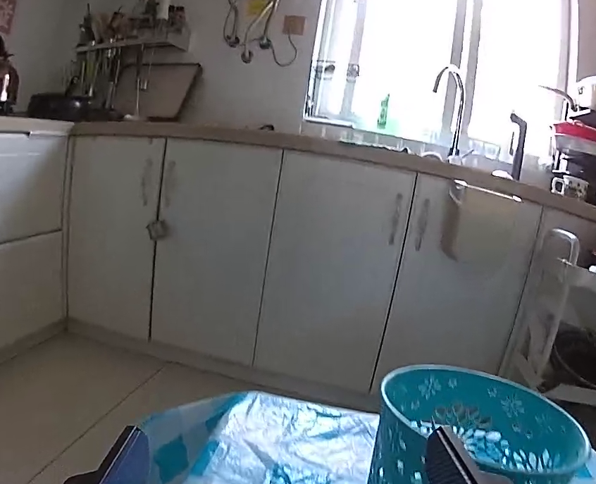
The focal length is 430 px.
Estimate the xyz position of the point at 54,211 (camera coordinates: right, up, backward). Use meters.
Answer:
(-0.809, 0.131, -1.294)

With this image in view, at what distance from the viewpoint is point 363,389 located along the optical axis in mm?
1224

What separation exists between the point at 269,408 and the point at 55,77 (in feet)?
6.306

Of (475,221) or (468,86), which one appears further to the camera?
(468,86)

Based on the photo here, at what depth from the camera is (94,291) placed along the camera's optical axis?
4.507 feet

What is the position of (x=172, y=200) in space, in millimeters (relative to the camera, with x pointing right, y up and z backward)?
(-371, 132, -1263)

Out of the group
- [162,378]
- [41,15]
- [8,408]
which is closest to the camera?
[8,408]

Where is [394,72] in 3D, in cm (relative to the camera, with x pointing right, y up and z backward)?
(39.1, 70.3, -165.6)

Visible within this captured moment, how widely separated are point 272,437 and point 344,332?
2.730 feet

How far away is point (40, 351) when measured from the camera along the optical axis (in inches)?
49.28

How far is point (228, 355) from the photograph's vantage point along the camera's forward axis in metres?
1.303

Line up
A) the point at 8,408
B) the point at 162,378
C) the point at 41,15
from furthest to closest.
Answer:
the point at 41,15 → the point at 162,378 → the point at 8,408

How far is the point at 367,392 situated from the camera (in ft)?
4.010

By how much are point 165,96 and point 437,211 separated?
1.186m

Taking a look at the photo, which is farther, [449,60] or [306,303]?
[449,60]

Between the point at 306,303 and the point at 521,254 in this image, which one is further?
the point at 306,303

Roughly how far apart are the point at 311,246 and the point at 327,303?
165 millimetres

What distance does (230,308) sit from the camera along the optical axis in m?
1.275

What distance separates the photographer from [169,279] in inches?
51.37

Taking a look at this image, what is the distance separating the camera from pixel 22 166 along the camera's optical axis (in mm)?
1106

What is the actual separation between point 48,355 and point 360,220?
108.7 cm

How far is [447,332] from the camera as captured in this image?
1144 millimetres

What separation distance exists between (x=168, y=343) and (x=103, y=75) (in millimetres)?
1200
